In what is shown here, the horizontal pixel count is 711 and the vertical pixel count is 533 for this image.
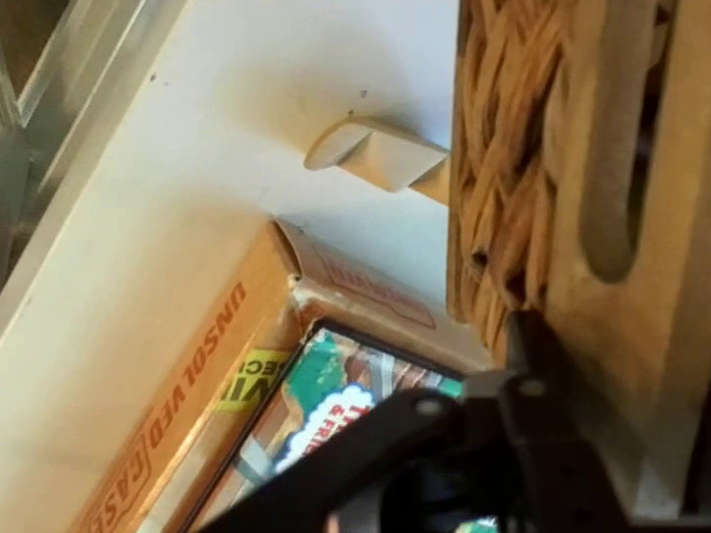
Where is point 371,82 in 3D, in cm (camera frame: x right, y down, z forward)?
(0.7, -7.3, 28.9)

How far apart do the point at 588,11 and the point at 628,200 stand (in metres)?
0.03

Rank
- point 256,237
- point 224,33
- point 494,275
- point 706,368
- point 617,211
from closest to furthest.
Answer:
point 706,368 < point 617,211 < point 494,275 < point 224,33 < point 256,237

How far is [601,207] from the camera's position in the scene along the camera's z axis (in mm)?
130

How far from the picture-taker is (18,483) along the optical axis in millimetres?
323

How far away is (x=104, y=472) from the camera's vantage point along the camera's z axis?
1.093ft

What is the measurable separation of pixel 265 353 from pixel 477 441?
15.9 centimetres

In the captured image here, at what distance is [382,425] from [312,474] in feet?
0.05

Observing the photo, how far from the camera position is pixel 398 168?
29.7 cm

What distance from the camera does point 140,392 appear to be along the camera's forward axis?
0.32 m

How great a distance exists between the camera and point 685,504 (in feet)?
0.33

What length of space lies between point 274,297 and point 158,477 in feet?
0.28

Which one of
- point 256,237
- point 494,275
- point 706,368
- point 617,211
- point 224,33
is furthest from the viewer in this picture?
point 256,237

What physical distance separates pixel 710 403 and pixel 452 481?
0.152ft

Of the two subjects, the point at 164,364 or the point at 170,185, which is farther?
the point at 164,364

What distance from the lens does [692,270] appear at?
10.4 centimetres

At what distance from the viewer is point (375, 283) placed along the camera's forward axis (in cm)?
30.8

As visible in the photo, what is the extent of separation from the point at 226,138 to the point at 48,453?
156 millimetres

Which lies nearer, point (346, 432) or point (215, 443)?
point (346, 432)

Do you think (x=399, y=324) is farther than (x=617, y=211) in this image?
Yes

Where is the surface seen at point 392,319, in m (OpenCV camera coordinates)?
(0.015, 0.021, 0.283)

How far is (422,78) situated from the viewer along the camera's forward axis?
29.5 centimetres

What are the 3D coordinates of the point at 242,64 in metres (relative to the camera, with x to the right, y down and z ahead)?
(-0.041, -0.074, 0.272)
